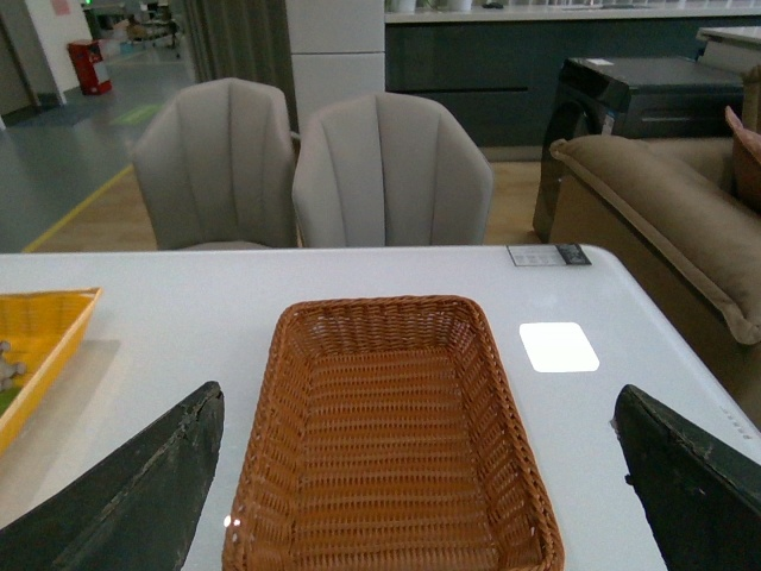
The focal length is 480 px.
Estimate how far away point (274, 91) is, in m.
1.283
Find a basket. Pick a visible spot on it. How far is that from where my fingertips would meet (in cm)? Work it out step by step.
Where the fingertips would meet: at (417, 397), depth ~ 10.0 cm
Basket: at (389, 458), depth ~ 46.0 cm
Ahead = object depth - fingertip depth = 46.0 - 10.0 = 36.0 cm
Right of the fingertips ~ 0.1 cm
Down from the fingertips ~ 14.1 cm
Total distance = sqrt(ahead**2 + right**2 + down**2) = sqrt(36.0**2 + 0.1**2 + 14.1**2) = 38.7 cm
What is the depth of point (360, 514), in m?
0.413
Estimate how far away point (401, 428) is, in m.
0.490
